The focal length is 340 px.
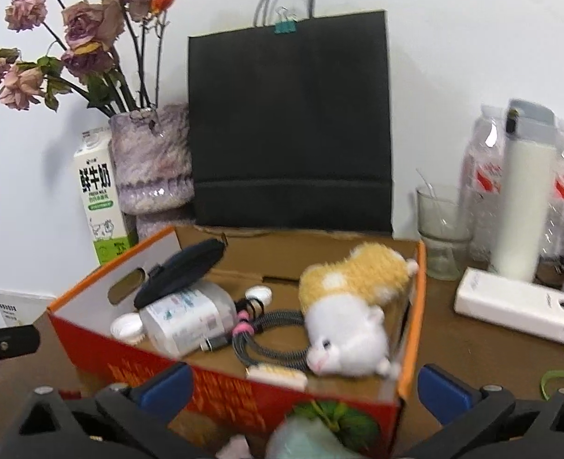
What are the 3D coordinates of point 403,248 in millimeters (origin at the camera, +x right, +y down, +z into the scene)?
(131, 18, 357)

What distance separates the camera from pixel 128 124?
423 millimetres

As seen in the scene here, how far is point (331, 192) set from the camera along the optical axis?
1.324ft

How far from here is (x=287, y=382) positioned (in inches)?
7.24

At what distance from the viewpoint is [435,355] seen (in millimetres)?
279

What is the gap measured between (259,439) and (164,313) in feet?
0.50

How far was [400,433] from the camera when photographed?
206 mm

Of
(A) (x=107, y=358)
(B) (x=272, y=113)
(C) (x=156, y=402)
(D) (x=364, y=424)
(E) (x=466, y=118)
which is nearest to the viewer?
(C) (x=156, y=402)

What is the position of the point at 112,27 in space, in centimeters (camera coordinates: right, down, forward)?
(-20.2, -24.9, 32.5)

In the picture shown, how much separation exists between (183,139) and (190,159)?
0.03 m

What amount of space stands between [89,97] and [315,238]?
0.38 metres

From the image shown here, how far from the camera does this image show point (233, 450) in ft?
0.60

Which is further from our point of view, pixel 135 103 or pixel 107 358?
pixel 135 103

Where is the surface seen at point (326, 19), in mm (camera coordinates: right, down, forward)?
(45, -246, 344)

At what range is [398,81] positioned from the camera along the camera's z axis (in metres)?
0.44

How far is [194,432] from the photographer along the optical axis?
0.22 meters

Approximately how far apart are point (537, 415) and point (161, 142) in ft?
1.55

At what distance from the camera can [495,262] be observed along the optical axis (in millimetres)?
361

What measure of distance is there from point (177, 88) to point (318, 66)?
0.27 m

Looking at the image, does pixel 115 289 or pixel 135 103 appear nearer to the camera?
pixel 115 289

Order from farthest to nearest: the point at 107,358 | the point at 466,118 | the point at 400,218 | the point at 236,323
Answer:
the point at 400,218
the point at 466,118
the point at 236,323
the point at 107,358

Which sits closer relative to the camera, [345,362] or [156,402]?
[156,402]

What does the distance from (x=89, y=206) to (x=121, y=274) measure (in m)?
0.21
